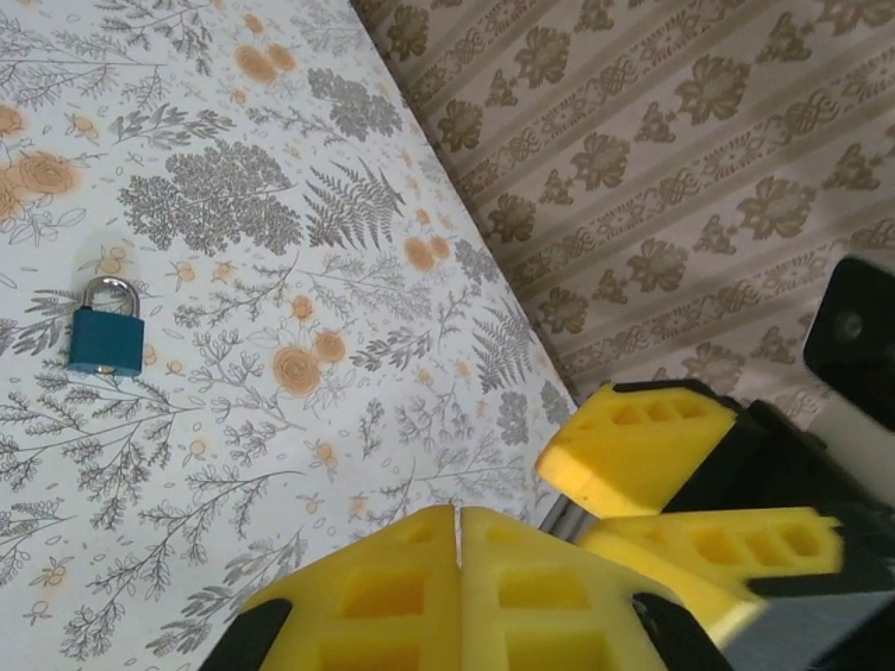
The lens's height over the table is 349 mm.
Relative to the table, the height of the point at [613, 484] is 262 mm.
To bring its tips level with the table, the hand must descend 280 mm.
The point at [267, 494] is 0 mm above the table.
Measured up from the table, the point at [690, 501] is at 272 mm.
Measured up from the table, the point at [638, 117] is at 216 mm.
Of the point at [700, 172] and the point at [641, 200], the point at [641, 200] is lower.
